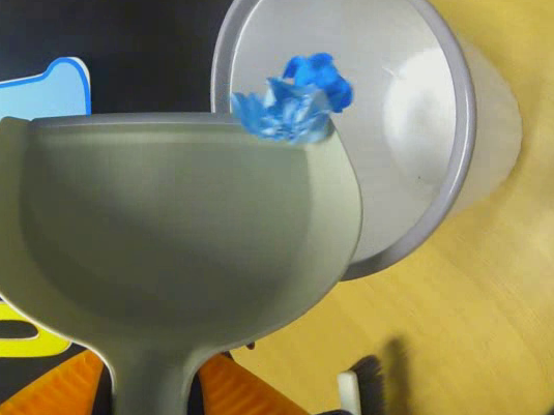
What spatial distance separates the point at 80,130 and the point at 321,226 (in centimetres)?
15.0

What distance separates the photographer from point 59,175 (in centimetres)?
15.4

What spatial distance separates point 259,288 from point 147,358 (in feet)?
0.239

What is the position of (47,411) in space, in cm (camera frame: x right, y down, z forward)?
(-6.1, 7.5, 6.6)

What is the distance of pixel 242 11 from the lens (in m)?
0.259

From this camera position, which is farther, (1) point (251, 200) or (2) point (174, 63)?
(2) point (174, 63)

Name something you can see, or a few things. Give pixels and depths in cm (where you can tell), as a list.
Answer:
- blue scraps [297, 99]
- garbage bin [411, 27]
- dustpan [163, 234]: 16.3 cm

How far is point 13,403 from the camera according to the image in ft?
0.207

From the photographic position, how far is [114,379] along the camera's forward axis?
0.312 feet

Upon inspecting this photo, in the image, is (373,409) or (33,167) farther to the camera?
(373,409)

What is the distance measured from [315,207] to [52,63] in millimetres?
377

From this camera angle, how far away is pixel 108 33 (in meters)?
0.329

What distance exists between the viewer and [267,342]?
825 millimetres

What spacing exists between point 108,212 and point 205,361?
0.102 metres

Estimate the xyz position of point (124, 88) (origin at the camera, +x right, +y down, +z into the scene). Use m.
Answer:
(-0.192, -0.184, 0.382)

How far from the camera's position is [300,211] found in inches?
7.27

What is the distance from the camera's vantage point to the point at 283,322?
130 millimetres

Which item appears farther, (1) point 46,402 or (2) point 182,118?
(2) point 182,118
